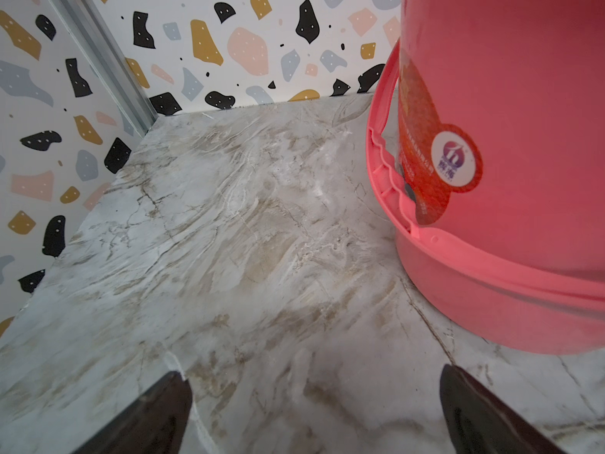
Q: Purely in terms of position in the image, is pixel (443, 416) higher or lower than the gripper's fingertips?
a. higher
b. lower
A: b.
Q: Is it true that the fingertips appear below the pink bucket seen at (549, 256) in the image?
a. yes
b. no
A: a.
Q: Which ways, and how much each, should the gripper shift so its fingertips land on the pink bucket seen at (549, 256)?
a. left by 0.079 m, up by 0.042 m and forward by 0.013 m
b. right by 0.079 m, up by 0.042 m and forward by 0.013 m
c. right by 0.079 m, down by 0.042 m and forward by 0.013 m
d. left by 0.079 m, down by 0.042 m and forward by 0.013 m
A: b.
